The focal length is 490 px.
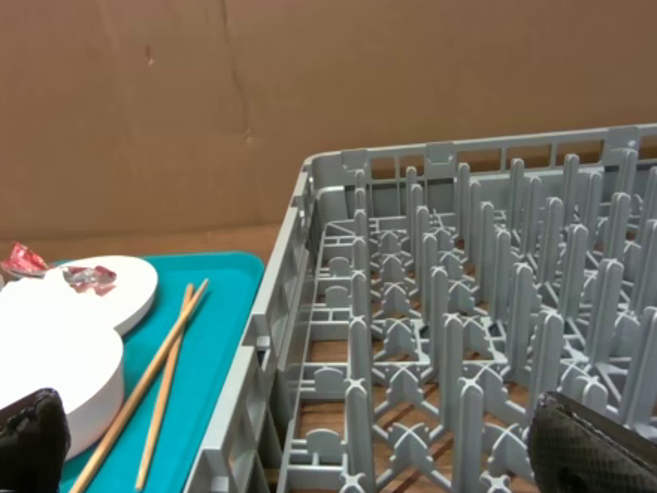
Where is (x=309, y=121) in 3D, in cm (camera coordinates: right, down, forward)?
(-2.3, -15.0, 58.1)

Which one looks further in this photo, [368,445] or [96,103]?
[96,103]

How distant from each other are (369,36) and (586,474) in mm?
525

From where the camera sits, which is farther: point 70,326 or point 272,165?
point 272,165

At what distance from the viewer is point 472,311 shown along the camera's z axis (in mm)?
412

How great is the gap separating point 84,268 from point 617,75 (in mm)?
612

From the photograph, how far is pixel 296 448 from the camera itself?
0.982 ft

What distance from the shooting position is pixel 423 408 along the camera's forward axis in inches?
12.66

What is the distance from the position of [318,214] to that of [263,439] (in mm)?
330

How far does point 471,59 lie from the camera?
0.537 m

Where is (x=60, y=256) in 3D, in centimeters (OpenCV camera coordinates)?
(-36.3, 1.3, 63.0)

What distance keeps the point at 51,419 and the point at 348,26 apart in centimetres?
52.5

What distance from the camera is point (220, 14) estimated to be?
1.743 feet

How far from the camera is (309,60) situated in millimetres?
548

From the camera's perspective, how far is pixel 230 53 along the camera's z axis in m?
0.549

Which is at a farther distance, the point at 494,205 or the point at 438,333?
the point at 494,205

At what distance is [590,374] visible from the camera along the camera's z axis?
1.099ft

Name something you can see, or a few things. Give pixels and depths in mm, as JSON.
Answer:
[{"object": "chopsticks", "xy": [153, 368], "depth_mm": 381}]
